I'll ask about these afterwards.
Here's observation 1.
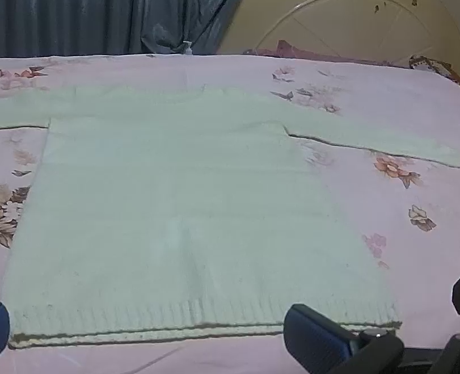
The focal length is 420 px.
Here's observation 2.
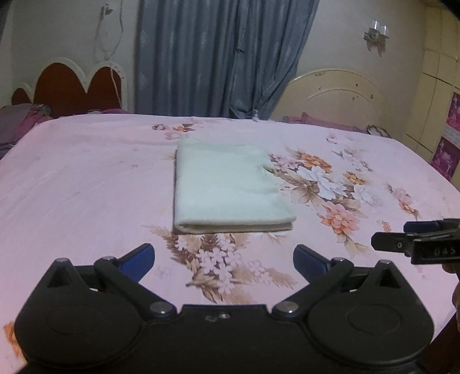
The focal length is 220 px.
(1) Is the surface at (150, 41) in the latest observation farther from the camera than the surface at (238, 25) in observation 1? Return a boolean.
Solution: False
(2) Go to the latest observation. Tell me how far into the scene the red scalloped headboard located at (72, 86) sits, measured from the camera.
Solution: 49.8 inches
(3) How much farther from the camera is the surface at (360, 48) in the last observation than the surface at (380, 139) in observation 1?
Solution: 28.2 inches
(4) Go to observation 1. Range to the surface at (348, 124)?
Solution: 28.8 inches
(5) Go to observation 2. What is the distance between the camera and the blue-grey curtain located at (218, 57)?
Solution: 54.3 inches
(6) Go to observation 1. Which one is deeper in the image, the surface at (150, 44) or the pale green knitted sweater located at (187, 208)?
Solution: The surface at (150, 44)
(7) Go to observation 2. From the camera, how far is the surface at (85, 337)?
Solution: 1.6 inches
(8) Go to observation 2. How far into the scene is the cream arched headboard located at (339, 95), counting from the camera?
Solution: 66.3 inches
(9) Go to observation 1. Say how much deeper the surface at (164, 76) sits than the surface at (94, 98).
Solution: 5.2 inches
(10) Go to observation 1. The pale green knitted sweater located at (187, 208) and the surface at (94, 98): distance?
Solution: 12.9 inches
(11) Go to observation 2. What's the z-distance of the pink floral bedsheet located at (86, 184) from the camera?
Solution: 13.1 inches
